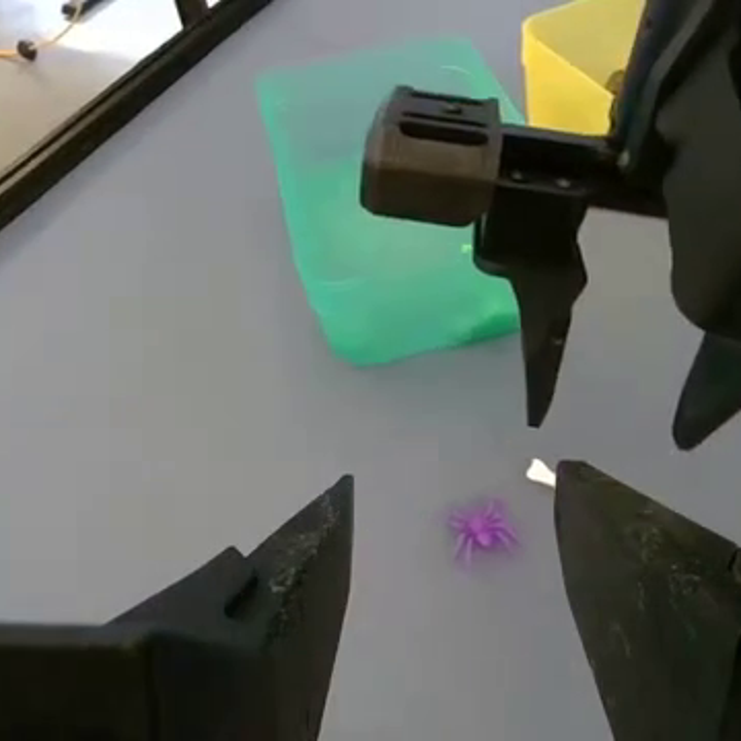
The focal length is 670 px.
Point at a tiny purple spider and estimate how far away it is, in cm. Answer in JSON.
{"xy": [480, 523], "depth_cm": 27.9}
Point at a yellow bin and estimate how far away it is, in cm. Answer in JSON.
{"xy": [581, 33], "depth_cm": 40.8}
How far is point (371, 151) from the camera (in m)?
0.167
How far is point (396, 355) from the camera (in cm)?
33.0
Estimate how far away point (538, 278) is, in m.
0.184
